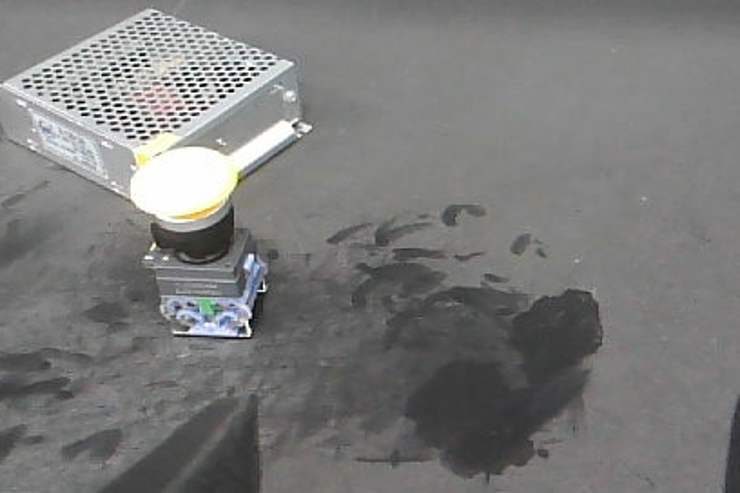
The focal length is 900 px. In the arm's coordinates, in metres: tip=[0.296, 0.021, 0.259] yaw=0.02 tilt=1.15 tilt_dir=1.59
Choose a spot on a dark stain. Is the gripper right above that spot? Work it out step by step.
Dark stain: at (496, 377)
Where the gripper would land: below the image
Gap right in the image ≈ 0.006 m
Gap up in the image ≈ 0.154 m
Image right, in the arm's axes = (cos(yaw), sin(yaw)) = (cos(0.02), sin(0.02)) = (1.000, 0.020)
Image up, in the arm's axes = (-sin(yaw), cos(yaw)) = (-0.020, 1.000)
Move = gap right × image right + gap up × image up = 0.006 × (1.000, 0.020) + 0.154 × (-0.020, 1.000) = (0.003, 0.154) m
Target = tip + move = (0.296, 0.021) + (0.003, 0.154) = (0.299, 0.175) m
Distance to move = √(0.003² + 0.154²) = 0.154 m
Lined up (within 0.02 m)? 0.154 ≥ 0.02, so no
